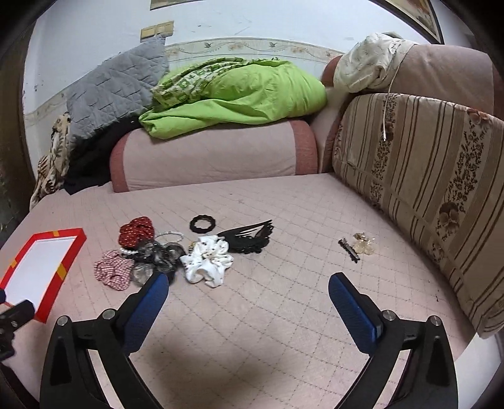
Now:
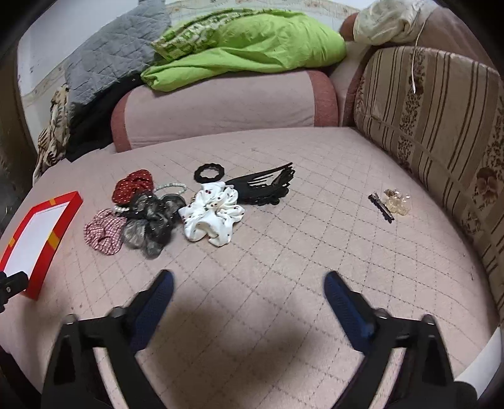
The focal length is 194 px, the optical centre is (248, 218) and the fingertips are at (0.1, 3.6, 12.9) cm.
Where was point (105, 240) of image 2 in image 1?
[115, 278]
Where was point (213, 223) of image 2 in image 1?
[209, 269]
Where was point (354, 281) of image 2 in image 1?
[322, 311]
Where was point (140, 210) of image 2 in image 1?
[147, 256]
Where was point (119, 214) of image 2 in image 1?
[126, 255]
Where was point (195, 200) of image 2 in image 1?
[193, 250]
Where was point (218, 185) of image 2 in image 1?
[212, 238]
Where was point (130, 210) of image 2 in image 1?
[137, 254]
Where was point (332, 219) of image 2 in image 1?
[305, 263]
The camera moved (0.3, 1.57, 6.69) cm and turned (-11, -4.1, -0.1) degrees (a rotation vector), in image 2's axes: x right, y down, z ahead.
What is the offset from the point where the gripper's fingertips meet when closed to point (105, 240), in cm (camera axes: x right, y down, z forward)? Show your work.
Same point in image 1: (115, 278)
Lens distortion: noticeable, but triangulation still works here
Corrected for the turn = (115, 278) rotated by (11, 4.1, 0.1) degrees = (139, 237)
Disparity in x = 139 - 105 = 34 px
Pixels from centre = 139 - 248 = -109 px
Depth = (focal length * move right - pixels from centre * move ahead) / disparity = (194 * 0.3 - (-109) * 6.69) / 34 = (58.2 - (-729.21)) / 34 = 787.41 / 34 = 23.2 cm
Right of the camera ~ -21.6 cm
Down from the camera ~ 3.4 cm
Offset = (right, down, depth) - fingertips = (-21.6, 3.4, 23.2) - (0.1, 3.6, 12.9) = (-21.7, -0.2, 10.3) cm
Between the fingers? no
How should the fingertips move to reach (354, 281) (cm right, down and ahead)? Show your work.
Same point in image 1: (322, 311)
Lens distortion: too large to triangulate
Depth ~ 18.4 cm
Right of the camera ~ 11.7 cm
Down from the camera ~ 7.0 cm
Offset = (right, down, depth) - fingertips = (11.7, 7.0, 18.4) - (0.1, 3.6, 12.9) = (11.6, 3.4, 5.5) cm
Between the fingers? no
